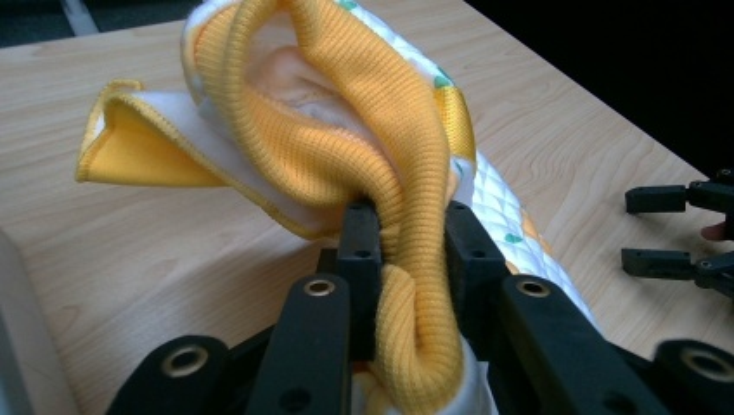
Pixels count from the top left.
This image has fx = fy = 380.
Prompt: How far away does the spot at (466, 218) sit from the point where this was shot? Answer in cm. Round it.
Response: 9

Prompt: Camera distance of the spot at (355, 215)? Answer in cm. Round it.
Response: 9

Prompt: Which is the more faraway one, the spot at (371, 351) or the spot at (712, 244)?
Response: spot at (712, 244)

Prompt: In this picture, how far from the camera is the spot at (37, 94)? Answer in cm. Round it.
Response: 27

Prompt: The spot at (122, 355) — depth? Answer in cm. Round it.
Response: 19

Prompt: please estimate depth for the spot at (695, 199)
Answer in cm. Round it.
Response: 29

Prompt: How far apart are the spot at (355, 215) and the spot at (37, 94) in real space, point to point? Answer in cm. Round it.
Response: 30

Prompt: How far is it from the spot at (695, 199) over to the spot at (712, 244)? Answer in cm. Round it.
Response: 7

